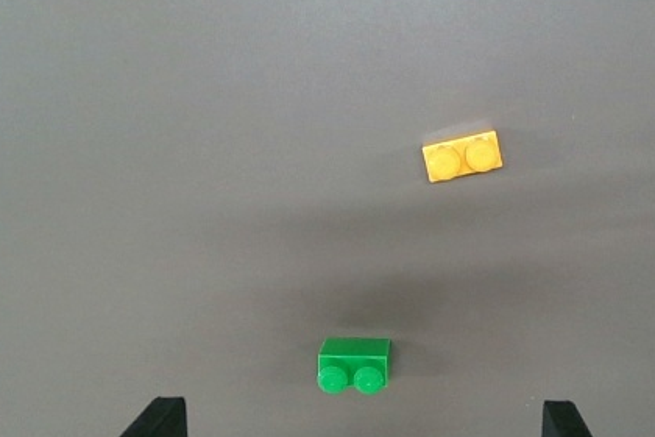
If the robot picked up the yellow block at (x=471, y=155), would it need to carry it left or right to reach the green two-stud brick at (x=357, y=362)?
Left.
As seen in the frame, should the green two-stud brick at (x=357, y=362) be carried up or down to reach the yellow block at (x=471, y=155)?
Up.
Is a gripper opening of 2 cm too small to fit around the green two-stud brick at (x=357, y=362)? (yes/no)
Yes.
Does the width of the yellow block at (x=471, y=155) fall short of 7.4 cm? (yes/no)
Yes.
